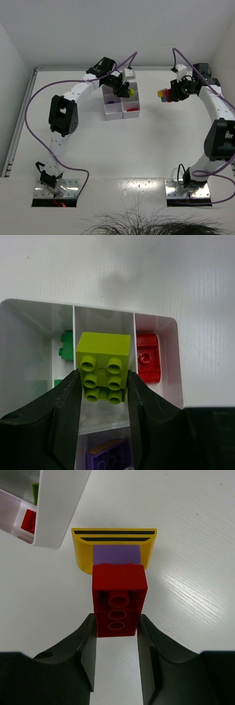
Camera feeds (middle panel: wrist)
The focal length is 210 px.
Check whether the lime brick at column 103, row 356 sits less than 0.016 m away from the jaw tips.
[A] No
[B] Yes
[A] No
